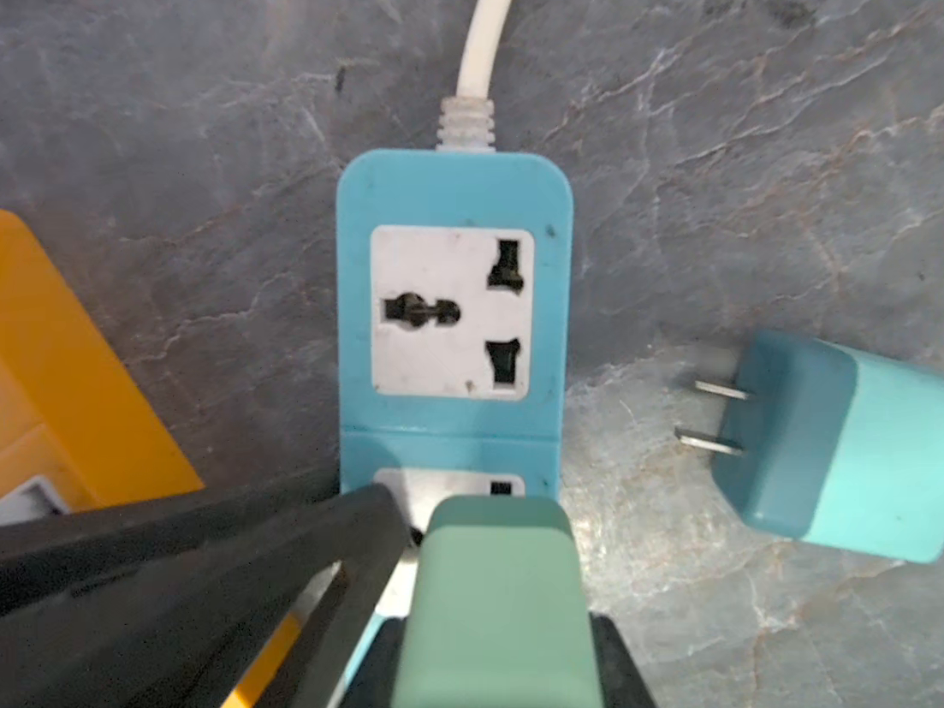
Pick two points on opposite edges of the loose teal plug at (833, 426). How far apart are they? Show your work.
True size ≈ 4.1 cm
Edges: (802, 539), (854, 350)
Apparent size = √((854 - 802)² + (539 - 350)²) = 196 px
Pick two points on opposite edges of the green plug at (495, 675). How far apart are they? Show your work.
True size ≈ 2.5 cm
Edges: (394, 675), (599, 675)
Apparent size = 599 - 394 = 205 px
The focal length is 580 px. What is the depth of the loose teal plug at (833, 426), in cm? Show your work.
Depth = focal length · true size / apparent size = 580 · 4.1 / 196 = 12.1 cm
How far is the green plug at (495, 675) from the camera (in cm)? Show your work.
Depth = focal length · true size / apparent size = 580 · 2.5 / 205 = 7.1 cm
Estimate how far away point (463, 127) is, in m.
0.127
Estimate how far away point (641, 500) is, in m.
0.158
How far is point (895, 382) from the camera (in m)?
0.124
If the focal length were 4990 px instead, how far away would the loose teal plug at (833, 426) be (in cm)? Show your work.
Depth = focal length · true size / apparent size = 4990 · 4.1 / 196 = 104.4 cm
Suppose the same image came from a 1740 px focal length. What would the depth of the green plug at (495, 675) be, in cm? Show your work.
Depth = focal length · true size / apparent size = 1740 · 2.5 / 205 = 21.2 cm
